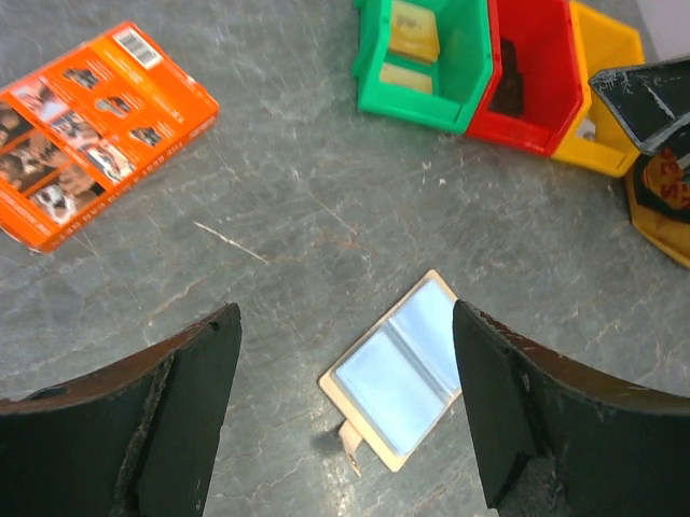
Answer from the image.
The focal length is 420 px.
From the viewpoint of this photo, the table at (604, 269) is 51.6 centimeters away.
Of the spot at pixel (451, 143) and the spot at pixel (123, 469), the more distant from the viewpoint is the spot at pixel (451, 143).
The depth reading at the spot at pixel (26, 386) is 28.0 centimeters.
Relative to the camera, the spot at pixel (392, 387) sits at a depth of 36.8 centimeters.
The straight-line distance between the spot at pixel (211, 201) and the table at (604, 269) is 46.2 centimeters.
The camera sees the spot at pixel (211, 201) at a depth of 35.6 centimeters.
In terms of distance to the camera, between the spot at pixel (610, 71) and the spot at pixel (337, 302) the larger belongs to the spot at pixel (337, 302).
